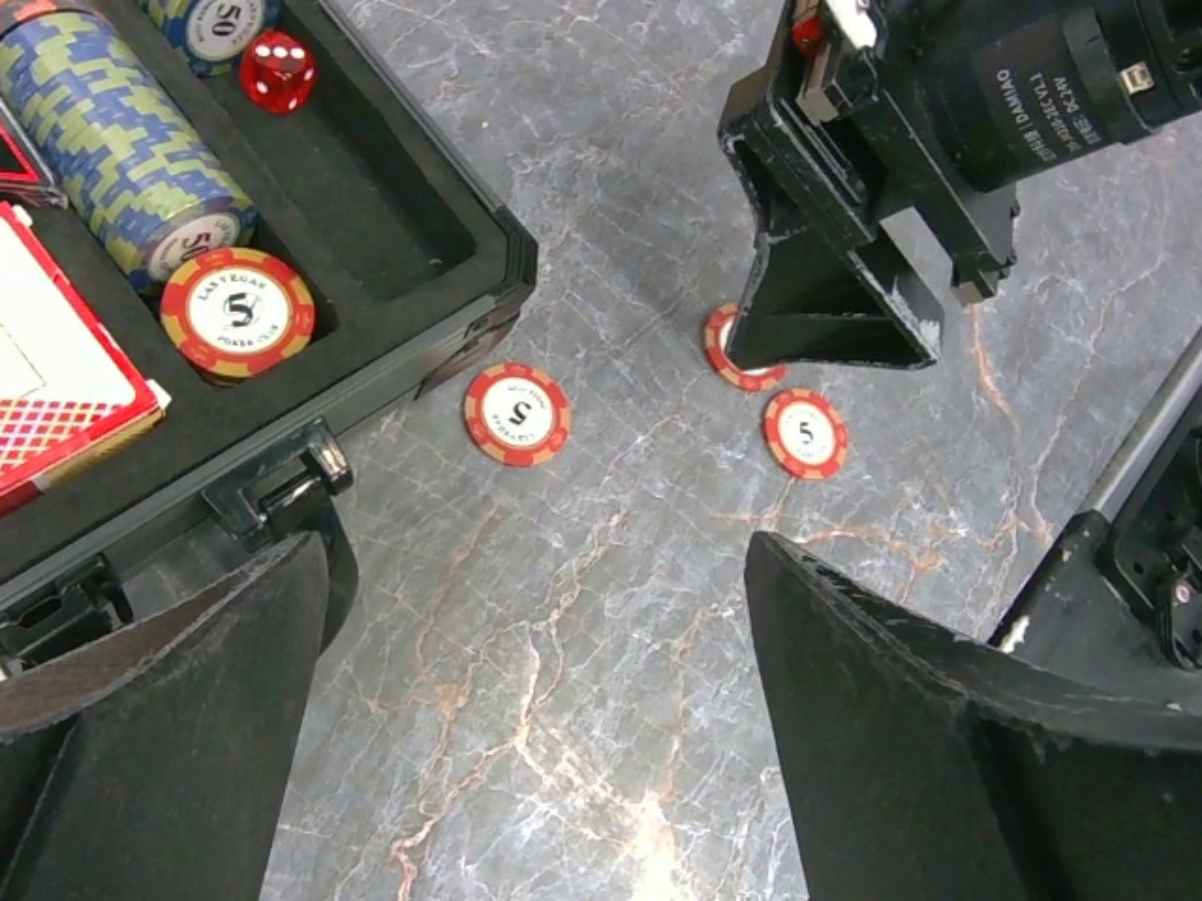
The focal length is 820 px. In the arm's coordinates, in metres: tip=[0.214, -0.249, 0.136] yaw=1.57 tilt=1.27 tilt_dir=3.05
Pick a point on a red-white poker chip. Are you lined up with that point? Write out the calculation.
Red-white poker chip: pixel (513, 408)
Going straight down, the gripper lands at: (419, 649)
Offset right in the picture ≈ 0.029 m
Offset up in the picture ≈ 0.086 m
Picture right, in the arm's axes = (cos(yaw), sin(yaw)) = (cos(1.57), sin(1.57)) = (0.001, 1.000)
Picture up, in the arm's axes = (-sin(yaw), cos(yaw)) = (-1.000, 0.001)
Move = offset right * picture right + offset up * picture up = 0.029 * (0.001, 1.000) + 0.086 * (-1.000, 0.001) = (-0.086, 0.029) m
Target = tip + move = (0.214, -0.249) + (-0.086, 0.029) = (0.128, -0.220) m
Length of the move = sqrt((-0.086)^2 + 0.029^2) = 0.091 m
Lined up (within 0.02 m)? 0.091 >= 0.02, so no
